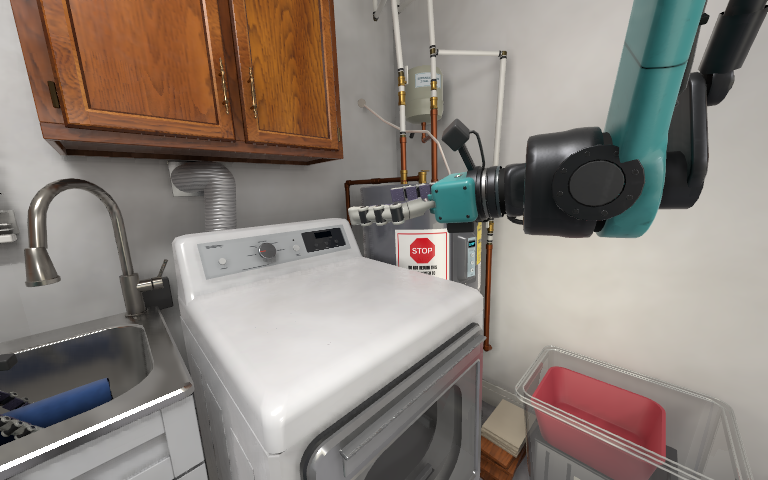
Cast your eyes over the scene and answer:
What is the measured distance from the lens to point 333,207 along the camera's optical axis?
60.49 inches

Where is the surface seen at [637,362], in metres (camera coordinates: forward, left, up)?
(1.114, -1.030, -0.498)

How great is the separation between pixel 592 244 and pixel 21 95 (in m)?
1.988

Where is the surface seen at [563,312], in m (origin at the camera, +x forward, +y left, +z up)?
(1.278, -0.837, -0.338)

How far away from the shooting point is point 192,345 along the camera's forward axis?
0.812 metres

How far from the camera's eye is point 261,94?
3.014ft

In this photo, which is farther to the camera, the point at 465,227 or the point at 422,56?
the point at 422,56

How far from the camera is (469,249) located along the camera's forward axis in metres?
1.124

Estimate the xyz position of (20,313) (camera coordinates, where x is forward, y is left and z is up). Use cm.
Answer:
(80.5, 106.8, -21.6)

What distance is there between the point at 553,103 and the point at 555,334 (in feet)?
3.464

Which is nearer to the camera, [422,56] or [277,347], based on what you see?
[277,347]

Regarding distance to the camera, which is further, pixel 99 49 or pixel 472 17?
pixel 472 17

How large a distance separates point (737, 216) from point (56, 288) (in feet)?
7.095

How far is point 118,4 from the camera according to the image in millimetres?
669

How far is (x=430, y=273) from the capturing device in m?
1.134

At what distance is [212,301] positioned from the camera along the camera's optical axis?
2.538 feet

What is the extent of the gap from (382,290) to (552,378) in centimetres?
98.2

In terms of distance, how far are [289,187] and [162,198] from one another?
498mm

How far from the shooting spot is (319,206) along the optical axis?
1.473m

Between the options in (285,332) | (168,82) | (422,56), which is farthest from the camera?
(422,56)

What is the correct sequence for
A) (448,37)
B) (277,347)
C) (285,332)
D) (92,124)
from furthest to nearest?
1. (448,37)
2. (92,124)
3. (285,332)
4. (277,347)

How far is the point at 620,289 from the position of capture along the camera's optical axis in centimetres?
111.7

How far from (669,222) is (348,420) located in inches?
49.79
